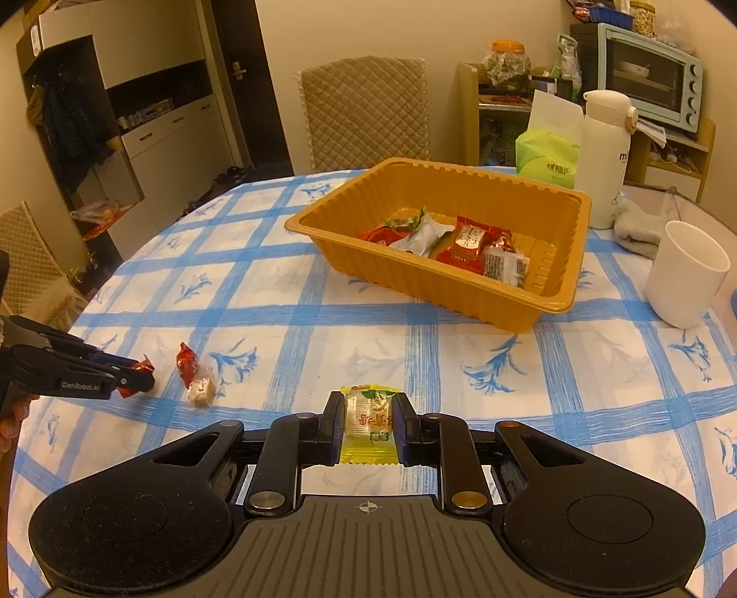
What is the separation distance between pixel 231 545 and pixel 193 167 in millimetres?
2945

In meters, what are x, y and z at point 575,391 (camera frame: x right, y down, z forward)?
(0.160, 0.057, 0.228)

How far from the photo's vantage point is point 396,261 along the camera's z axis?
0.27 metres

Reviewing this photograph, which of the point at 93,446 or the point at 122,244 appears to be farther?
the point at 122,244

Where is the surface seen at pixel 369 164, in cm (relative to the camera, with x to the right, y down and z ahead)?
(0.0, -54.4, 113.7)

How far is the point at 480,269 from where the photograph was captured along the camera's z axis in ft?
1.07

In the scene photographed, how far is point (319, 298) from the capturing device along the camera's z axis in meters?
0.34

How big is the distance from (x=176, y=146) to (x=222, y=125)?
0.70 metres

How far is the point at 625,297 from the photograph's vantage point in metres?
0.28

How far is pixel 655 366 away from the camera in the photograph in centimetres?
22.4

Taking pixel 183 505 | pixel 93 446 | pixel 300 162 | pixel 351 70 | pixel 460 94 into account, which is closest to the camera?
pixel 183 505

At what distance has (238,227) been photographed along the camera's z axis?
1.615 ft

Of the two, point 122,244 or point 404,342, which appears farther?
point 122,244

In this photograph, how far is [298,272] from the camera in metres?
0.38

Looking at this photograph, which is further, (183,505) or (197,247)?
(197,247)

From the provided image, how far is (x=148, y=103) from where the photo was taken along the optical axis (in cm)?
187.6

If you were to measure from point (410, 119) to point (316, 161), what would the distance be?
0.36 meters

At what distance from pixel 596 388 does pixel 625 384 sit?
1.18 inches

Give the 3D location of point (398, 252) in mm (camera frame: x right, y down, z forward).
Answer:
(23, -52, 269)

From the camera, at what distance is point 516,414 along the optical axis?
0.23 m

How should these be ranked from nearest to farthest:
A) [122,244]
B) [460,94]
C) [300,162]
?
[460,94], [300,162], [122,244]

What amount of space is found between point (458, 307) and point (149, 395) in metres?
0.30

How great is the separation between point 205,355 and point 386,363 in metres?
0.18
